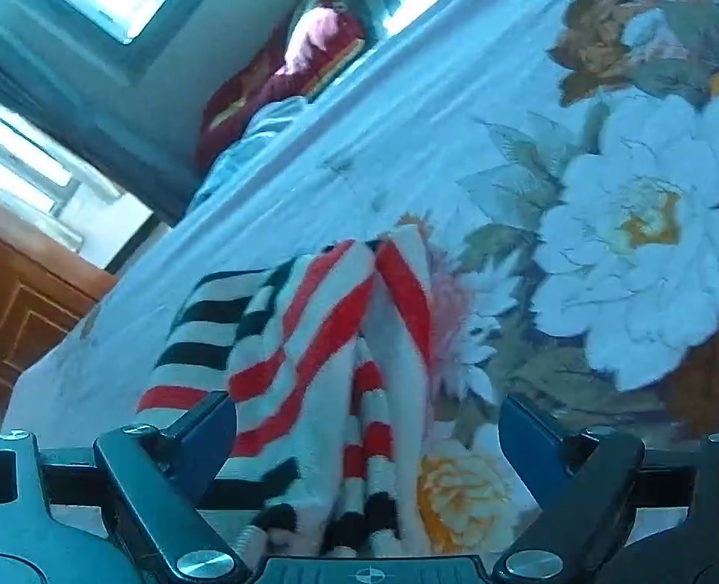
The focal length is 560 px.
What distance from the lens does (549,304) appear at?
0.252 metres

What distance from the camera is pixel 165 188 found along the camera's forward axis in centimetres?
207.1

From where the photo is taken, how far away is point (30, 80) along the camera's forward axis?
171.0cm

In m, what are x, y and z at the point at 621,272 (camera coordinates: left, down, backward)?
(-0.116, -0.008, -0.229)

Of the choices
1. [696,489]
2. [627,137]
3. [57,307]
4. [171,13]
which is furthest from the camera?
[57,307]

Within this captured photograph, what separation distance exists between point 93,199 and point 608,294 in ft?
14.427

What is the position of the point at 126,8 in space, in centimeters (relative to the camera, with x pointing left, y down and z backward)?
(92.3, -109.9, -185.3)

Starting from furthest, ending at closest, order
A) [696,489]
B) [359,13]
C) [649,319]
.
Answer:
[359,13], [649,319], [696,489]

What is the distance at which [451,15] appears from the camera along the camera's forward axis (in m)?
0.454

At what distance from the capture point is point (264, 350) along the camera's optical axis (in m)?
0.321

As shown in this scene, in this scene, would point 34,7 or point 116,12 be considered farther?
point 116,12

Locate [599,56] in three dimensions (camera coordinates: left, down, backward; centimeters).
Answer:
(-14.7, -14.3, -29.9)

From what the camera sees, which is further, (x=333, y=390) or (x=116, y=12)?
(x=116, y=12)

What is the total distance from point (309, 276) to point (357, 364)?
0.214ft

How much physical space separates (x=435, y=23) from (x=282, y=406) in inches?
14.48

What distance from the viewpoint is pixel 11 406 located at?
0.913m

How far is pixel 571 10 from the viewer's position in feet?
1.106

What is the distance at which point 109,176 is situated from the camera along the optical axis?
204.3 centimetres

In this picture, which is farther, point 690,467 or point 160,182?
point 160,182

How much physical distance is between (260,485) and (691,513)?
0.228 metres

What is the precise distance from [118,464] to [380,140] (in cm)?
39.1

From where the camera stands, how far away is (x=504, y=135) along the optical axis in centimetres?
33.3

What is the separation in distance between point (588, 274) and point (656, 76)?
12.5 cm
